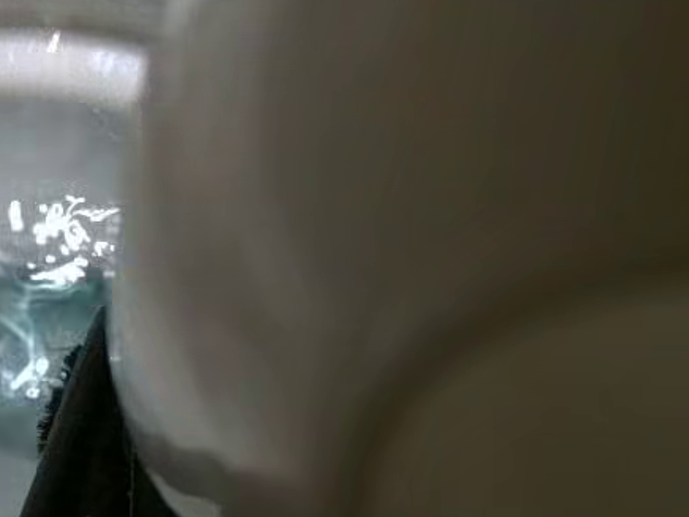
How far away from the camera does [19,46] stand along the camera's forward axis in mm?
282

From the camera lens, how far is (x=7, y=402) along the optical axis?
391 millimetres

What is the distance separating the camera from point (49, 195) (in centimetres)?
35.5

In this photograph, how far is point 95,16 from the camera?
26.2 centimetres

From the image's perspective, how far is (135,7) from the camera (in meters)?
0.254

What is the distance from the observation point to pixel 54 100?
11.68 inches

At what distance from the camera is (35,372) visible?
39.7 cm

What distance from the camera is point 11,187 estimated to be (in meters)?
0.347
